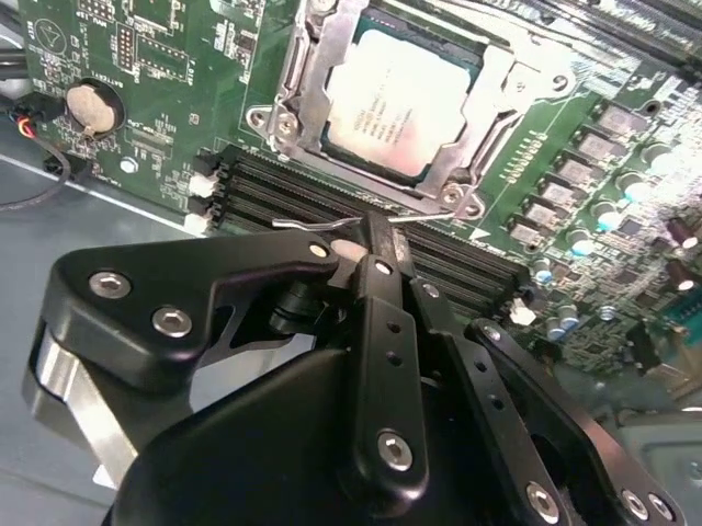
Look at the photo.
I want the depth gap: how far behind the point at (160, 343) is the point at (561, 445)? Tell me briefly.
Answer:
2.9 cm more distance.
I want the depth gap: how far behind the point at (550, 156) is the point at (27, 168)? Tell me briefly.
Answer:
3.9 cm more distance.
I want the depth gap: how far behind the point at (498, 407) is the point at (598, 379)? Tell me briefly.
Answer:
14.8 cm more distance.
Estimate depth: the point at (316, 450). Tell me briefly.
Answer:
About 6.5 cm.
